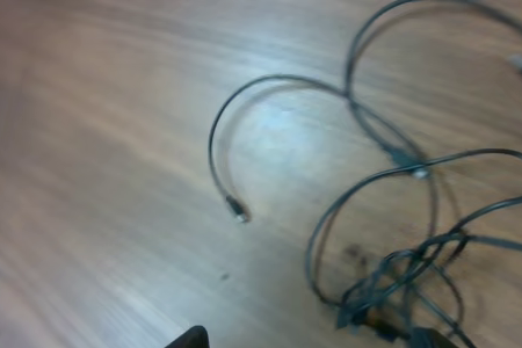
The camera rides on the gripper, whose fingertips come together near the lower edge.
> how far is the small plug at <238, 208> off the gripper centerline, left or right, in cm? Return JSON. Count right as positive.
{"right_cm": -7.5}
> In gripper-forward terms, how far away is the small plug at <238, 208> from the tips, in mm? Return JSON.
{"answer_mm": 254}
